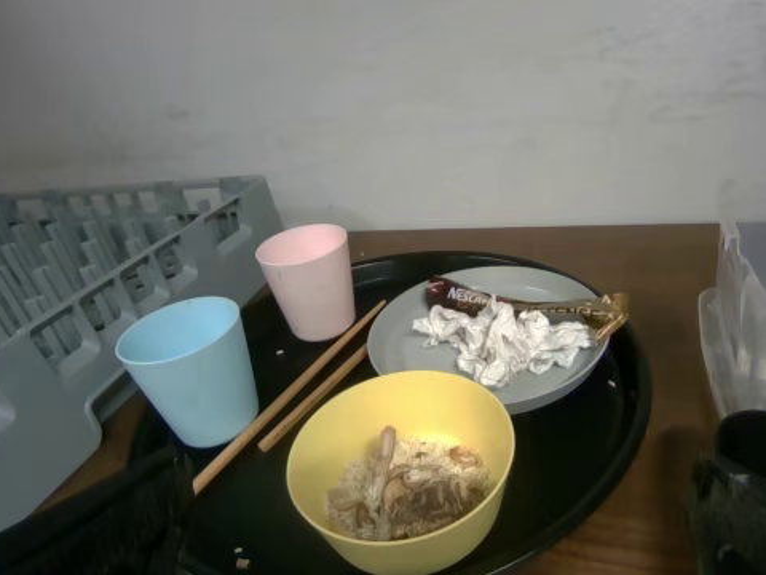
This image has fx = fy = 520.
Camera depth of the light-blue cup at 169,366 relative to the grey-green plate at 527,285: closer.
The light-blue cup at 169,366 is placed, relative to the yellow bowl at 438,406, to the left in this shot.
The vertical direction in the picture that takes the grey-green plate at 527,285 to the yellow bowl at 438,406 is down.
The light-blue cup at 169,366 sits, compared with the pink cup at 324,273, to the left in the photo.
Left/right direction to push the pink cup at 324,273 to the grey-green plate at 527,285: right.
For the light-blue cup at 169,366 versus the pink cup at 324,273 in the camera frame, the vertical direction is down.
